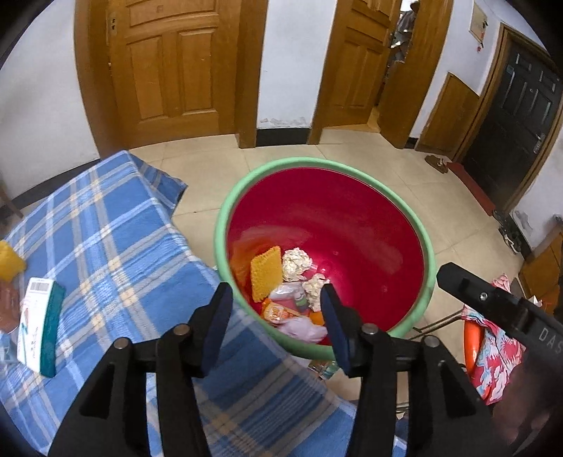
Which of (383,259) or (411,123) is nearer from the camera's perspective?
(383,259)

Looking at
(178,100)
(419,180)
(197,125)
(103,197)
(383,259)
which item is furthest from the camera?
(419,180)

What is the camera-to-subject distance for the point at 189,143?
1236mm

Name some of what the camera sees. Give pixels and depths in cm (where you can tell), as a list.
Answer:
- blue plaid tablecloth [106, 246]: 15.6 cm
- yellow sponge [9, 260]

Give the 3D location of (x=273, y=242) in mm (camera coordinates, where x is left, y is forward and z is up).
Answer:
(10, 383, -18)

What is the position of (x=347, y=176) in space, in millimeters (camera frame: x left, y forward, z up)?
(-95, 287, 79)

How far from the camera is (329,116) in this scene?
4.985 ft

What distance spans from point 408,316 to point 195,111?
1.450 metres

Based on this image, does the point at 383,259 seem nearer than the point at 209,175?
Yes

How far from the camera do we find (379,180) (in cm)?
123.8

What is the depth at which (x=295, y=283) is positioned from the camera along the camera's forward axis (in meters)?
0.415

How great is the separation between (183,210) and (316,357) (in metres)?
0.909

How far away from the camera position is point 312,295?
397 millimetres

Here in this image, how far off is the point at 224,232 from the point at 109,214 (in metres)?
0.131

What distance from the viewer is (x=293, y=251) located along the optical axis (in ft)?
1.387

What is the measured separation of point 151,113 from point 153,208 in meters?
1.309

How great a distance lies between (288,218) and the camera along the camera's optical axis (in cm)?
35.1

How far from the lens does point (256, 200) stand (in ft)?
0.884
